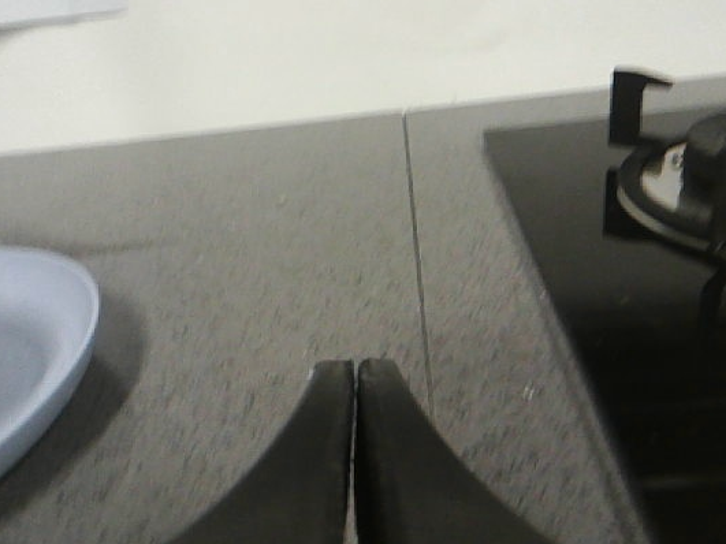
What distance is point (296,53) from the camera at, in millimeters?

Approx. 625 mm.

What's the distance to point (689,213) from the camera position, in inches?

Approx. 14.0 in.

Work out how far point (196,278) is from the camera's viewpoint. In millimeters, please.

Approx. 366 mm.

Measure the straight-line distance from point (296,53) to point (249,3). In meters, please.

Approx. 0.060 m.

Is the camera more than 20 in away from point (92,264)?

Nope.

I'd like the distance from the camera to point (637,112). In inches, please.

Approx. 17.2 in.

